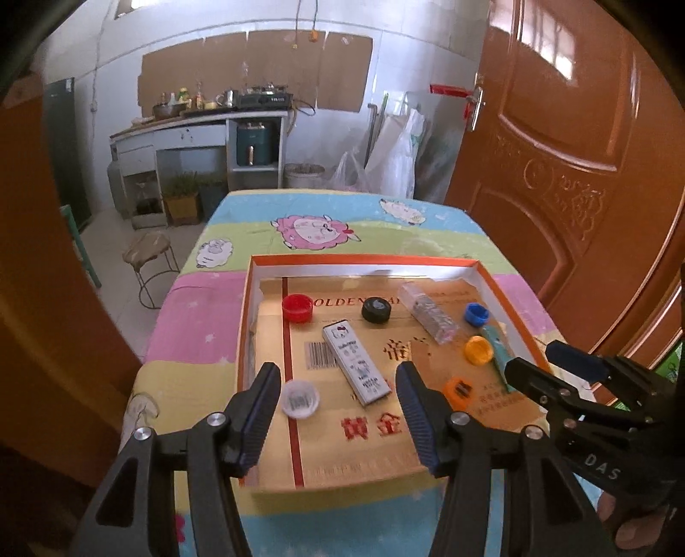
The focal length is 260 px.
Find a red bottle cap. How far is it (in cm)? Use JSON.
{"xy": [298, 306], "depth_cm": 25.0}
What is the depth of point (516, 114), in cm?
51.9
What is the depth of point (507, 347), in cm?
25.8
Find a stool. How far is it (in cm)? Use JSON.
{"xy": [150, 244], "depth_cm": 91.8}
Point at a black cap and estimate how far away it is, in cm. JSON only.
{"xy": [376, 308], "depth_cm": 25.9}
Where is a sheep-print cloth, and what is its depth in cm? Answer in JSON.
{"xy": [186, 378], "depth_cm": 19.1}
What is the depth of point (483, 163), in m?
0.737
